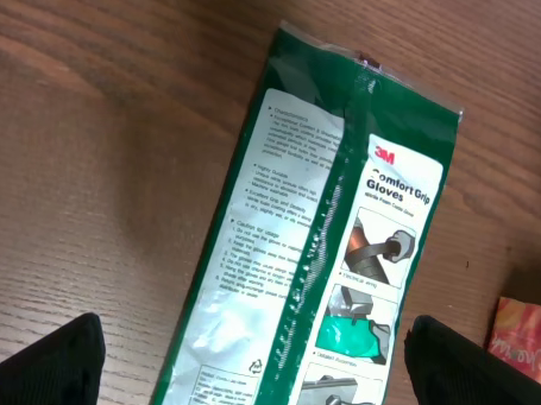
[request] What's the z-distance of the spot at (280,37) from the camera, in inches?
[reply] 9.3 inches or so.
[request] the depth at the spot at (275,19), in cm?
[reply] I'd say 23.6 centimetres.
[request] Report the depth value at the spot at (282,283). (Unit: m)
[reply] Close to 0.220 metres.
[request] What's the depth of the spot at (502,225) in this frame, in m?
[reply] It's about 0.284 metres away.
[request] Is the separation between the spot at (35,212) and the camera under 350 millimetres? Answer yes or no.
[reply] yes
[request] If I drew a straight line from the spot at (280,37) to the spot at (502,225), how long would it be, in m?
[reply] Approximately 0.205 metres.
